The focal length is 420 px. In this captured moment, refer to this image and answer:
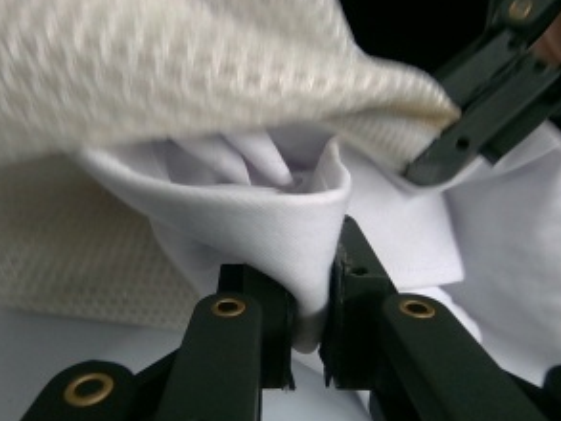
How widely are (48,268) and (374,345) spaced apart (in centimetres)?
12.2

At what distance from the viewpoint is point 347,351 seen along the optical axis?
8.0 cm

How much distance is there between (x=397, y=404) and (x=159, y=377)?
3.9 centimetres

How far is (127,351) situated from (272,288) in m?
0.10

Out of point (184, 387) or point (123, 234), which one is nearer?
point (184, 387)

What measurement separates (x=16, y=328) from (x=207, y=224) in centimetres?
10.6

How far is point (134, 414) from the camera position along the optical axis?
0.05 metres

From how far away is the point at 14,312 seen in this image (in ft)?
0.47

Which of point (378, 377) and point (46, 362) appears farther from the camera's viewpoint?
point (46, 362)

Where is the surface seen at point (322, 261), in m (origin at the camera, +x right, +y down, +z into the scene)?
(0.008, 0.010, 0.084)

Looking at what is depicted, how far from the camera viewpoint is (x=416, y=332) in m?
0.07

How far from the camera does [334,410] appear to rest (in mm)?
196

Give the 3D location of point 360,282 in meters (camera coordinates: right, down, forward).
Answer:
(0.015, 0.014, 0.080)

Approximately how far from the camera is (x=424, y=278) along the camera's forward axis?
171 mm

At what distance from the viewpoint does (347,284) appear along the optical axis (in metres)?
0.08

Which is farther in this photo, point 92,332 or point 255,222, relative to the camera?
point 92,332

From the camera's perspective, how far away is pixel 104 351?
15.3 centimetres
